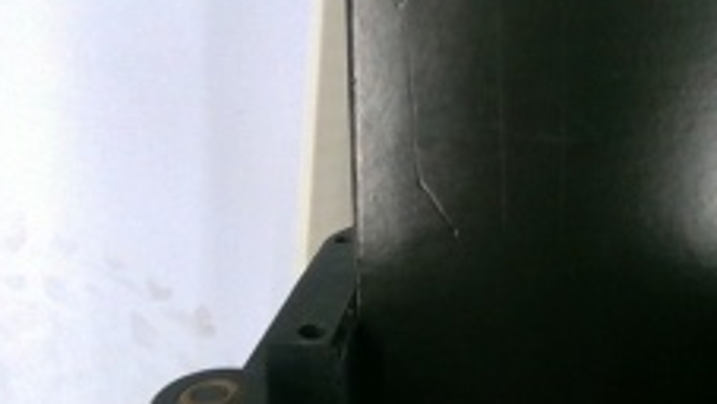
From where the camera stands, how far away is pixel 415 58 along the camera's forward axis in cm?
7.5

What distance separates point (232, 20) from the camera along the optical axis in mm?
263

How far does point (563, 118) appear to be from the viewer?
0.235ft

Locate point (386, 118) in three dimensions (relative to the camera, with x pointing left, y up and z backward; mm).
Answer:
(-3, 9, -76)

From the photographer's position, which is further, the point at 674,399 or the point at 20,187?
the point at 20,187

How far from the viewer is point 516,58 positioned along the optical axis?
0.072 metres

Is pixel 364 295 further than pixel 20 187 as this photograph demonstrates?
No

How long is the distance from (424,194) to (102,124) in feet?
0.796

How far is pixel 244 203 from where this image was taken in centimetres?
27.4

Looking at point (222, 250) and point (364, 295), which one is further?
point (222, 250)

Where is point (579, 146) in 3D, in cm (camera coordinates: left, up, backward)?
(-2.4, 0.6, -7.2)

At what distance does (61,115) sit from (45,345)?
10.2 cm

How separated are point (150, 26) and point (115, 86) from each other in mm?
28

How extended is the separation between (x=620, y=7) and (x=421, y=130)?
0.081 ft

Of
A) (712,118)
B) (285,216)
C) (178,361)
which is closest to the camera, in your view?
(712,118)

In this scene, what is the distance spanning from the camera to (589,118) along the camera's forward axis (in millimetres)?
71

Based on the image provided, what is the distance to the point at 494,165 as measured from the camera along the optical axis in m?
0.074

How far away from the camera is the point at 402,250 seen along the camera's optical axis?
0.078 metres

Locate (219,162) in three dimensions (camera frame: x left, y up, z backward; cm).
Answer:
(5.1, 1.5, -27.5)

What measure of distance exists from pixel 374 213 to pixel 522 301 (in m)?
0.019

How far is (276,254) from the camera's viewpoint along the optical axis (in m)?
0.272

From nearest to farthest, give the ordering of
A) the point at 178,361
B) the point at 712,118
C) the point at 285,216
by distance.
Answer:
the point at 712,118, the point at 285,216, the point at 178,361
